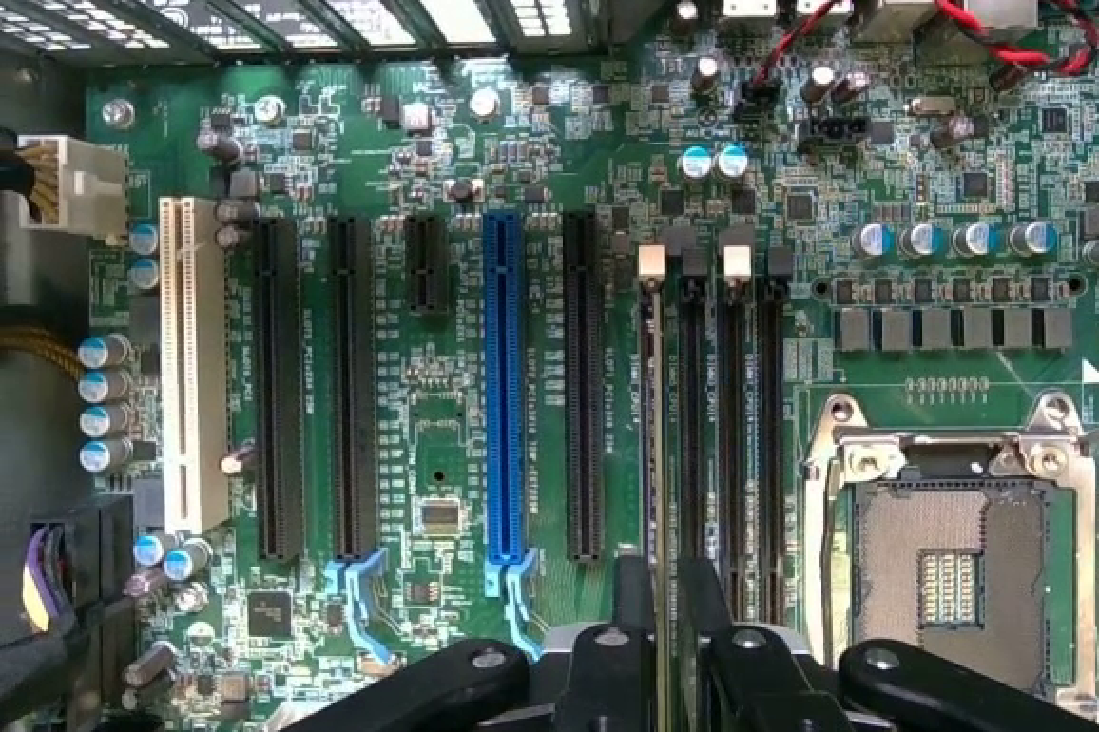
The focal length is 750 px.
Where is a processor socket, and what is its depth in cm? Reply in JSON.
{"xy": [951, 567], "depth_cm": 19.5}
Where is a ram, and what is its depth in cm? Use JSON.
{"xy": [660, 445], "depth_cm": 19.4}
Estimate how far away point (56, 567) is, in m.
0.174
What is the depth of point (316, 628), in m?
0.202
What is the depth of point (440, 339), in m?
0.201
